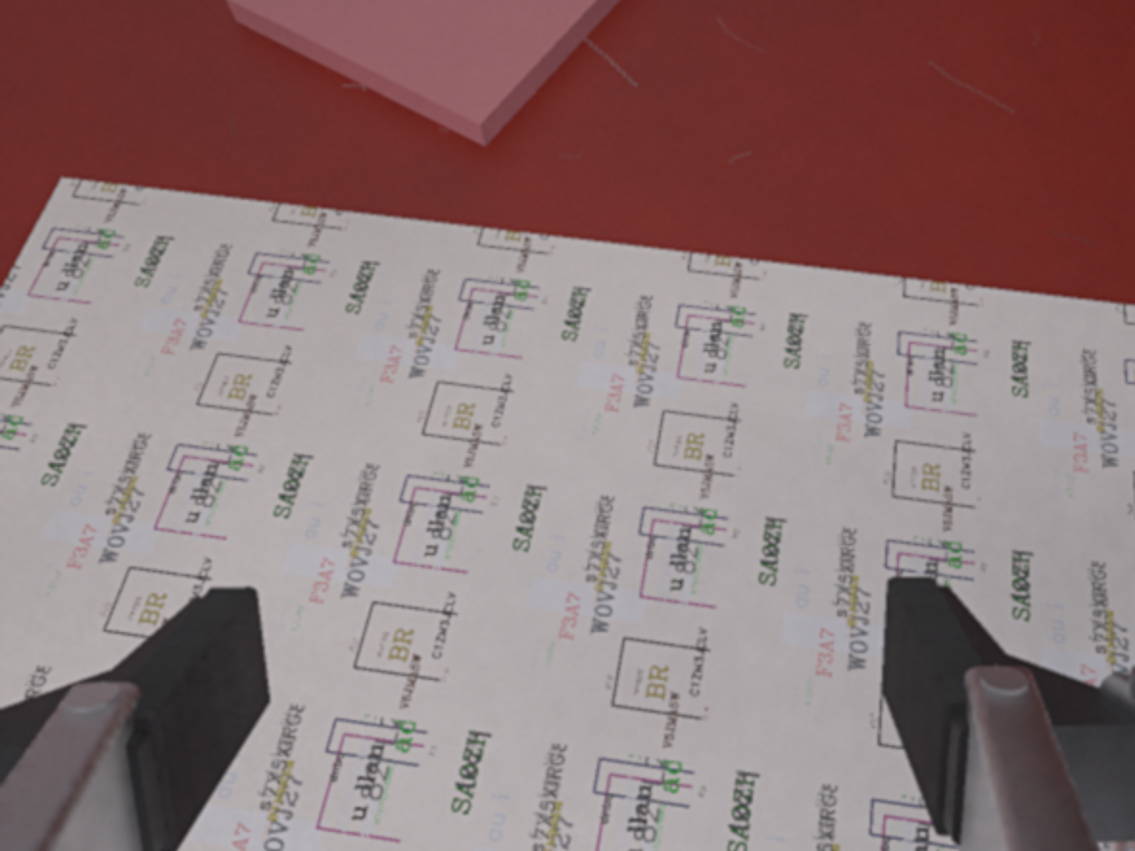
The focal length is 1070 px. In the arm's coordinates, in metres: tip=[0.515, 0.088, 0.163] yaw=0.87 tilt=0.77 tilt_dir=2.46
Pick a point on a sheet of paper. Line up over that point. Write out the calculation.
Sheet of paper: at (563, 540)
Where the gripper would land if lowered vertically: (620, 770)
Offset right in the image ≈ -0.013 m
Offset up in the image ≈ 0.050 m
Image right, in the arm's axes = (cos(yaw), sin(yaw)) = (cos(0.87), sin(0.87)) = (0.645, 0.764)
Image up, in the arm's axes = (-sin(yaw), cos(yaw)) = (-0.764, 0.645)
Move = offset right · image right + offset up · image up = -0.013 · (0.645, 0.764) + 0.050 · (-0.764, 0.645) = (-0.047, 0.022) m
Goal = tip + move = (0.515, 0.088) + (-0.047, 0.022) = (0.468, 0.110) m
Distance to move = √((-0.047)² + 0.022²) = 0.052 m
Lined up already (within 0.02 m)? 0.052 ≥ 0.02, so no
